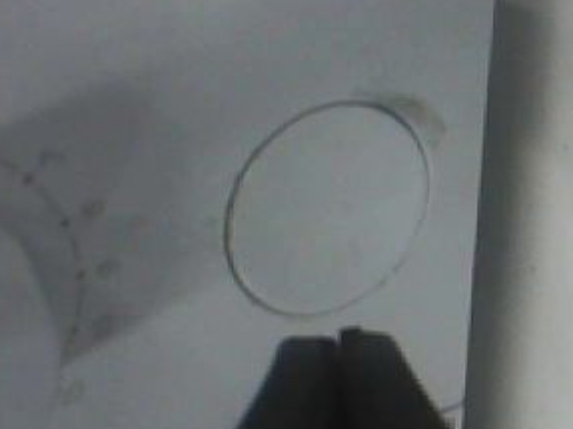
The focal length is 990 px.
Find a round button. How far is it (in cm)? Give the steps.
Pixel: (328, 210)
Edge pixels: (236, 284), (417, 134)
Apparent size = √((417 - 236)² + (284 - 134)²) = 235 px
Real size ≈ 3.6 cm
Distance = focal length × real size / apparent size = 990 × 3.6 / 235 = 15.2 cm
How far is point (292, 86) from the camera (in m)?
0.142
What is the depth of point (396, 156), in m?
0.154
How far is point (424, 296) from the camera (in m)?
0.167
